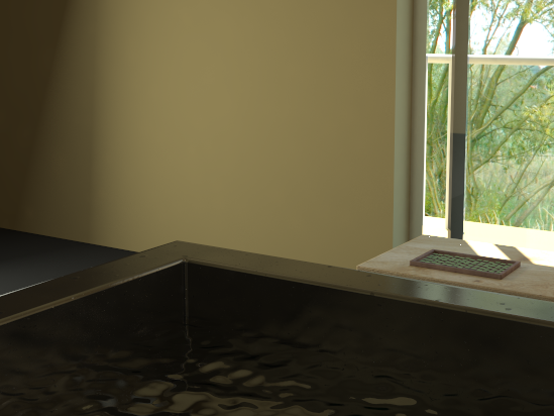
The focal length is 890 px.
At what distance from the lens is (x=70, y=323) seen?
1.31m

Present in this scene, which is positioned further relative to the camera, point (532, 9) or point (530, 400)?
point (532, 9)

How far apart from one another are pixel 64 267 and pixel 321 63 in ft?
5.23

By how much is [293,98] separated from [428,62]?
62cm

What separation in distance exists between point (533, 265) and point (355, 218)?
116 cm

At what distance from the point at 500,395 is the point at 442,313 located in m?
0.13

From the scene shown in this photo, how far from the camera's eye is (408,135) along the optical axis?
3.83 m

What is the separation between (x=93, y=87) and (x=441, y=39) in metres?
1.87

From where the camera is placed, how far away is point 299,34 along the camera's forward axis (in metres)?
3.88

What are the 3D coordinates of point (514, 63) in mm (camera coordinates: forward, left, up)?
(3561, -952, 581)

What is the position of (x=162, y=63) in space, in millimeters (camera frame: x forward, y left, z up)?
(4322, 556, 706)

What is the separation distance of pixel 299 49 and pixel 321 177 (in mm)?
568

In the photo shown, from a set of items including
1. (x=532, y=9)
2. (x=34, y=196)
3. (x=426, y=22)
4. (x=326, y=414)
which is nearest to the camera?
(x=326, y=414)

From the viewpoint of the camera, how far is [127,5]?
173 inches

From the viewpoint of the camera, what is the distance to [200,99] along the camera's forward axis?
4.23 metres

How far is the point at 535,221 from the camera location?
3.63m

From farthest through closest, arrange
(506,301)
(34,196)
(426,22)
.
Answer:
(34,196), (426,22), (506,301)

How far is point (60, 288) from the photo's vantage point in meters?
1.35

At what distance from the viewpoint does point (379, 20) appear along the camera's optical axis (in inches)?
144

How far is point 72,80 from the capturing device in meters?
4.67

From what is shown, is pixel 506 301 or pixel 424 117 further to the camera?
pixel 424 117

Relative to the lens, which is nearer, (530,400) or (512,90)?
(530,400)

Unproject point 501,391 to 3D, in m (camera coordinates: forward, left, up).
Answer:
(1.25, -0.31, -0.25)
